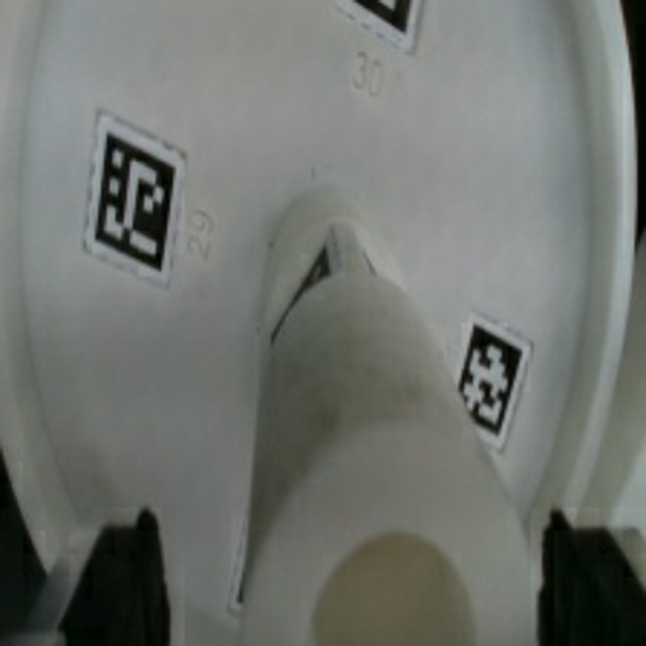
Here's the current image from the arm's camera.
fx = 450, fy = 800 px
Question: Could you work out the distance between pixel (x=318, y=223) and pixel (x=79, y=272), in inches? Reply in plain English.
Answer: A string stretched from pixel (x=318, y=223) to pixel (x=79, y=272) would measure 3.0 in.

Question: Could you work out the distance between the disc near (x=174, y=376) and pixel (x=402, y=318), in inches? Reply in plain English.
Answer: A string stretched from the disc near (x=174, y=376) to pixel (x=402, y=318) would measure 3.8 in.

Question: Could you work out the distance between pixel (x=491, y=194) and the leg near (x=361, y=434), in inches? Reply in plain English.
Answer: A string stretched from pixel (x=491, y=194) to the leg near (x=361, y=434) would measure 4.4 in.

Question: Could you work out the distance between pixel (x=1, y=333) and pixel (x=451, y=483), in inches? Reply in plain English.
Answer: A string stretched from pixel (x=1, y=333) to pixel (x=451, y=483) would measure 5.3 in.

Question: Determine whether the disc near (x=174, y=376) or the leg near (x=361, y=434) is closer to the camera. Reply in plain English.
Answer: The nearer to the camera, of the disc near (x=174, y=376) and the leg near (x=361, y=434), is the leg.

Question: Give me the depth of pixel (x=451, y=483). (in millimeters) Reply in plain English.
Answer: Looking through the camera, pixel (x=451, y=483) is about 63 mm away.

